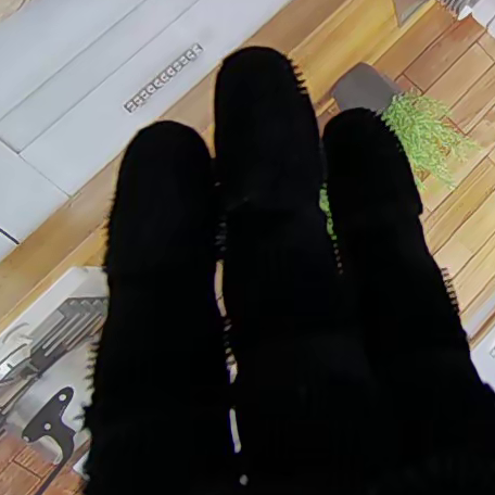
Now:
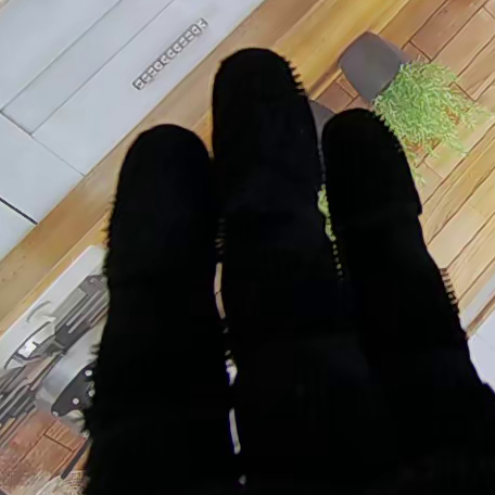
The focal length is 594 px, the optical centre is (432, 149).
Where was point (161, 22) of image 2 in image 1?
[156, 45]
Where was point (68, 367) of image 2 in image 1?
[42, 391]
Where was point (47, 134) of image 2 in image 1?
[35, 153]
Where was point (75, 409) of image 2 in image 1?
[46, 434]
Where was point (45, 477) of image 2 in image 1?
out of view
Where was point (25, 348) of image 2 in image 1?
out of view
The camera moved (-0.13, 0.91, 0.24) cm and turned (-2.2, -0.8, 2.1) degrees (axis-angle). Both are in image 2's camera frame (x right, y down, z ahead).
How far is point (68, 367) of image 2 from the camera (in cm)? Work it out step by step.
Same point in image 1: (42, 391)
Lens distortion: small
Without the rotation = (42, 391) rotated by (2.2, 0.8, -2.1) degrees = (68, 376)
Parallax in y = 376 - 367 = 9 px, too small to triangulate
Depth by eye ≈ 47.8 cm
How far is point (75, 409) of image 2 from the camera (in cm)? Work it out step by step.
Same point in image 1: (46, 434)
Lens distortion: small
Without the rotation = (46, 434) rotated by (2.2, 0.8, -2.1) degrees = (74, 417)
Parallax in y = 417 - 409 = 8 px, too small to triangulate
Depth by eye ≈ 47.8 cm
